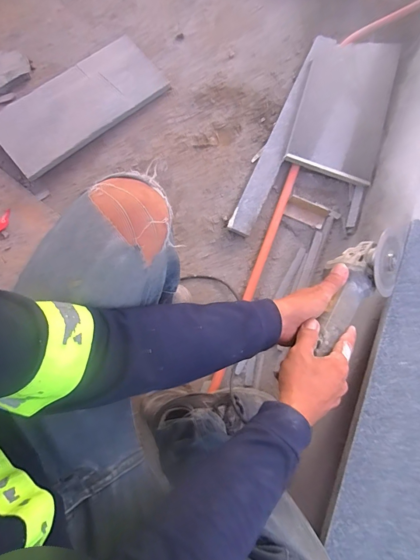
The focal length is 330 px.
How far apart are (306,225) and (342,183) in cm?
15.0

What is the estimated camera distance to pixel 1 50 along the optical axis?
0.852 metres

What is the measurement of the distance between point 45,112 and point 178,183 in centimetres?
38.6

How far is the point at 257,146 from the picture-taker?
886 millimetres

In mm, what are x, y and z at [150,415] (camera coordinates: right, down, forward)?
(-120, 268, 654)

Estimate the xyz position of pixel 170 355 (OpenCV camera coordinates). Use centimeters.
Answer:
(-4.6, 8.6, 37.7)

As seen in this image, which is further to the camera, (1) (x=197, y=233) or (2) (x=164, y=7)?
(2) (x=164, y=7)

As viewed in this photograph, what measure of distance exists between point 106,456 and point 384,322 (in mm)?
456

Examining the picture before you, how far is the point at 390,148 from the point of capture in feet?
2.759

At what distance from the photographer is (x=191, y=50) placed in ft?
3.039

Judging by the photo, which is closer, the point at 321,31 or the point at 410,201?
the point at 410,201

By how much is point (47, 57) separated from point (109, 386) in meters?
0.962

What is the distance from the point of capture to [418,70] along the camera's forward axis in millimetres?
864

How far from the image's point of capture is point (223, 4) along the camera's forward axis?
3.174ft

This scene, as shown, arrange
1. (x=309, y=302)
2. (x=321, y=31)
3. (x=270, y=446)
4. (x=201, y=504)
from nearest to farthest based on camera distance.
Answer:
(x=201, y=504), (x=270, y=446), (x=309, y=302), (x=321, y=31)

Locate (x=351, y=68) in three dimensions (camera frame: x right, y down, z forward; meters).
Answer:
(0.387, -0.587, 0.970)

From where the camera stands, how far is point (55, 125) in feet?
2.676

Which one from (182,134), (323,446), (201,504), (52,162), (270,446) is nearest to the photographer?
(201,504)

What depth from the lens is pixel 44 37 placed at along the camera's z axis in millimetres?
877

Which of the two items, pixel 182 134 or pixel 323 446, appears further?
pixel 182 134

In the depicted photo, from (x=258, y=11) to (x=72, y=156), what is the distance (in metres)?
0.684

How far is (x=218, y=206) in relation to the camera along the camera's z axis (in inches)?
33.38

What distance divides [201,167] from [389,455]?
0.709 metres
